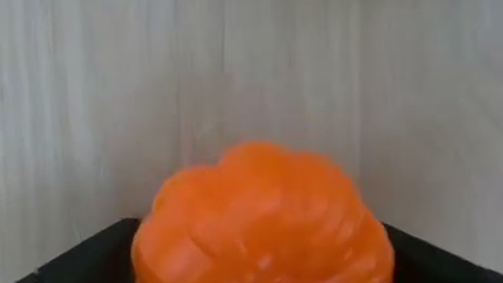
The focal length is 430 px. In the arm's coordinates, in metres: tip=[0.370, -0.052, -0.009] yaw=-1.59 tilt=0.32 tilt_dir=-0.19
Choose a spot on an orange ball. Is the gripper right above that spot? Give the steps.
Orange ball: pixel (261, 269)
Where the gripper would land: (248, 238)
Gap right in the image ≈ -0.003 m
Gap up in the image ≈ 0.002 m
Image right, in the arm's axes = (cos(yaw), sin(yaw)) = (cos(-1.59), sin(-1.59)) = (-0.019, -1.000)
Image up, in the arm's axes = (-sin(yaw), cos(yaw)) = (1.000, -0.019)
Move = gap right × image right + gap up × image up = -0.003 × (-0.019, -1.000) + 0.002 × (1.000, -0.019) = (0.002, 0.003) m
New position = tip + move = (0.370, -0.052) + (0.002, 0.003) = (0.372, -0.049) m
Length of the move = √(0.002² + 0.003²) = 0.004 m
Lined up (within 0.02 m)? 0.004 < 0.02, so yes
